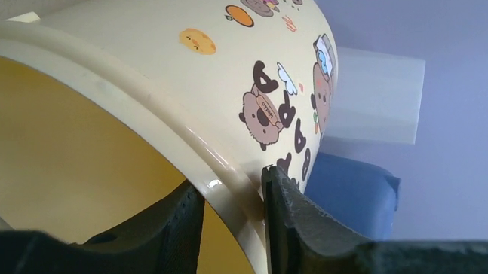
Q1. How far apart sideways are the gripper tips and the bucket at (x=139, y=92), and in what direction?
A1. It's 3.3 cm left.

